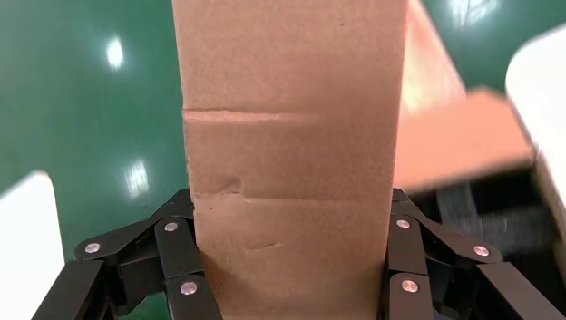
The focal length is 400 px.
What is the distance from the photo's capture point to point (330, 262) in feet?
0.374

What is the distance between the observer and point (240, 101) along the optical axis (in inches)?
3.93

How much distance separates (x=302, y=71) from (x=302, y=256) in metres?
0.052

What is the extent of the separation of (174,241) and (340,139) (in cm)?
5.6

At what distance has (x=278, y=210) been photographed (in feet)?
0.359

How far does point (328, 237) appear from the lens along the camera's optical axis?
0.364 ft

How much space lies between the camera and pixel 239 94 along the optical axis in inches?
3.91

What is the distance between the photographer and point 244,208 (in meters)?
0.110

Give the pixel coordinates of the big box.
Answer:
(448,136)

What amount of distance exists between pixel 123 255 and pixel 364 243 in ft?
0.224

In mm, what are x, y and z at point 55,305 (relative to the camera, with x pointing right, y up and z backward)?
(-51, -33, -86)

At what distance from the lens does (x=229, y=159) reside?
105 millimetres

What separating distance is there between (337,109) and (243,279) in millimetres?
58

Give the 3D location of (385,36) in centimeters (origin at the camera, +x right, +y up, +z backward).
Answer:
(2.4, 2.9, -9.3)

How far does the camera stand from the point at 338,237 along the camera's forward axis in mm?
111
